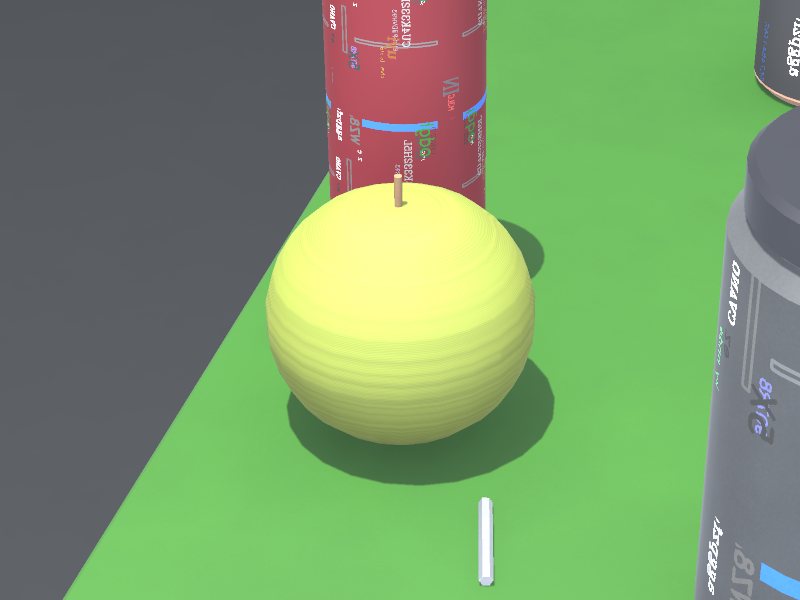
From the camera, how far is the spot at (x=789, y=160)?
46.6 cm
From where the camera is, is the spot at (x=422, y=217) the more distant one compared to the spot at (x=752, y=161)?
yep
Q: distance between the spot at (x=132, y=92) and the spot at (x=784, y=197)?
176.9 cm
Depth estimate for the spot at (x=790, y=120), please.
48.3 cm
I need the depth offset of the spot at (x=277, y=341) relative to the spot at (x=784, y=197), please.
14.3 cm
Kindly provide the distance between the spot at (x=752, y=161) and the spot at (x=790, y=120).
2.2 cm
